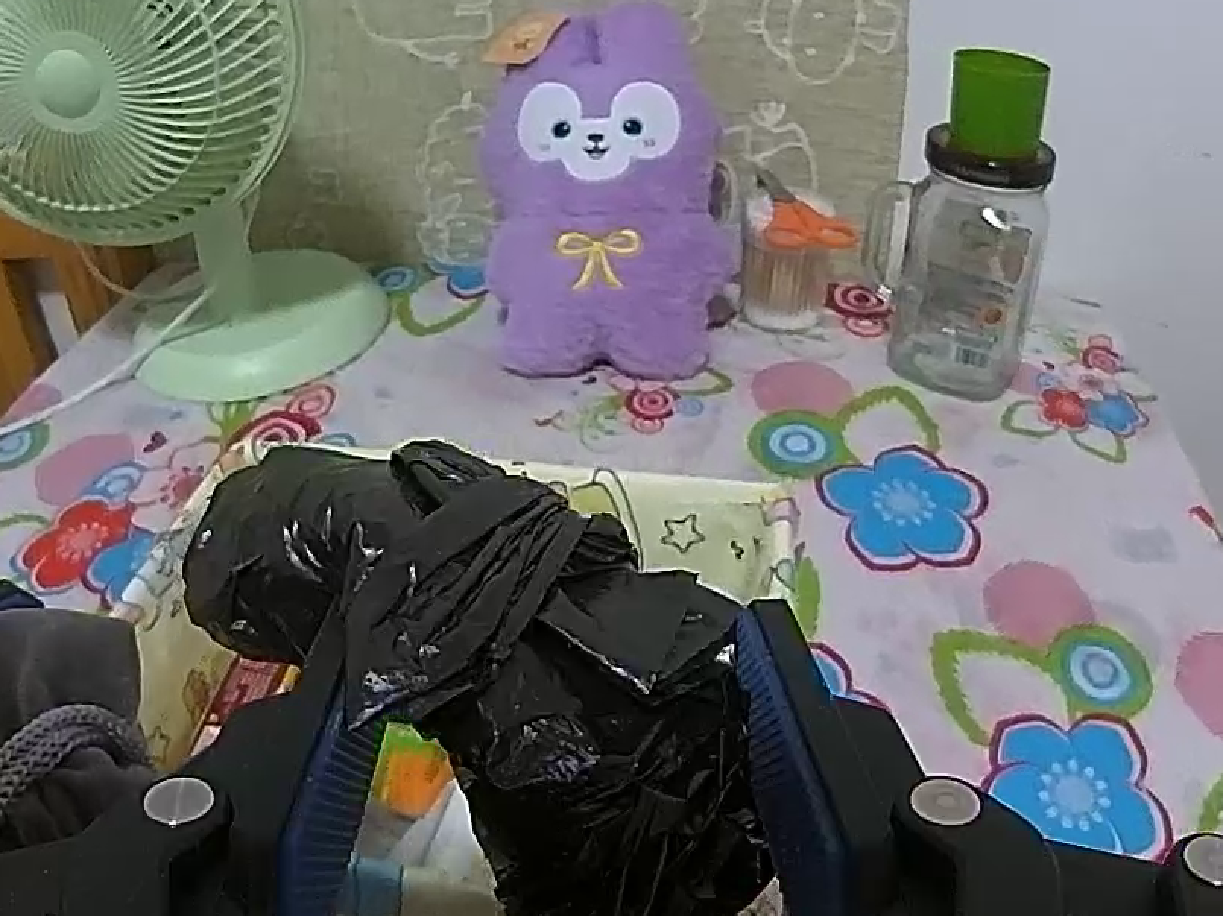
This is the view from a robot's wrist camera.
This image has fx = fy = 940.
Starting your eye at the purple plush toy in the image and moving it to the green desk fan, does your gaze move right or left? left
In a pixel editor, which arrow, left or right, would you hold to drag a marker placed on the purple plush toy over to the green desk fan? left
